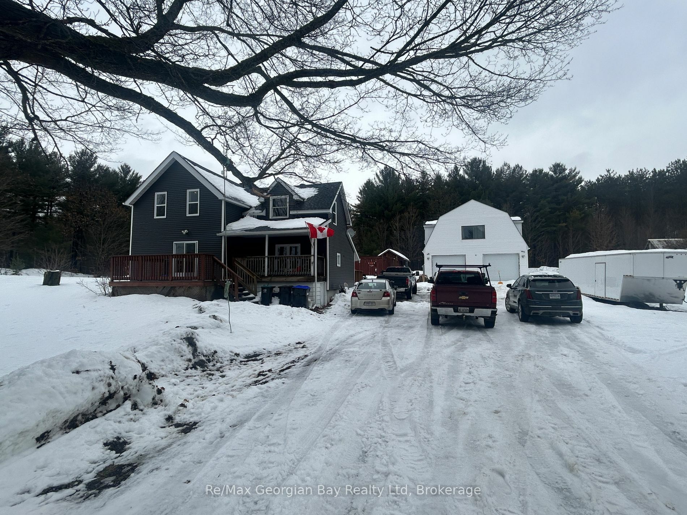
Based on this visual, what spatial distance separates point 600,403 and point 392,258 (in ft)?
116

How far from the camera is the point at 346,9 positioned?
5922mm

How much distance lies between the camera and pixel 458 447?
3930 millimetres

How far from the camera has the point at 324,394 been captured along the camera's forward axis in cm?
571

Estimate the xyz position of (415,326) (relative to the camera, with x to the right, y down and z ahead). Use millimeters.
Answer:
(2426, 2311, 12164)

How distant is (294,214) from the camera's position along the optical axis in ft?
74.1

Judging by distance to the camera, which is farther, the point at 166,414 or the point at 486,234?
the point at 486,234

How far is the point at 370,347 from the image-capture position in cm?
912

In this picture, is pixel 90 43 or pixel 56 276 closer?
pixel 90 43

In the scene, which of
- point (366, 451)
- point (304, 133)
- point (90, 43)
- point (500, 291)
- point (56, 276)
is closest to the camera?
point (366, 451)

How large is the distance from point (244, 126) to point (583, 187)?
59612 mm

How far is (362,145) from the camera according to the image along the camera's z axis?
7473mm

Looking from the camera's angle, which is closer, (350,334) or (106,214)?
(350,334)

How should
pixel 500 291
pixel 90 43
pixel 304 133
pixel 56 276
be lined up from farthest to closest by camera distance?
1. pixel 500 291
2. pixel 56 276
3. pixel 304 133
4. pixel 90 43

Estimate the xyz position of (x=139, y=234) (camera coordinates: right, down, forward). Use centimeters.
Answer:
(-1272, -142, 2270)

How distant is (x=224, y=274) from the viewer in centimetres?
1858

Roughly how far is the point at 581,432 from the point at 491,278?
30.6 m

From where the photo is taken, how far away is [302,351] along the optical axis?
894 centimetres

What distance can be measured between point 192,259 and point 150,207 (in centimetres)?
732

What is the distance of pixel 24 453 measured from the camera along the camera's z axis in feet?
12.1

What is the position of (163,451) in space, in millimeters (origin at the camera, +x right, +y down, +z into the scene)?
(-1957, 2121, 3963)

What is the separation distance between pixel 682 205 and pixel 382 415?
2520 inches

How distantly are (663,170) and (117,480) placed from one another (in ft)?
238
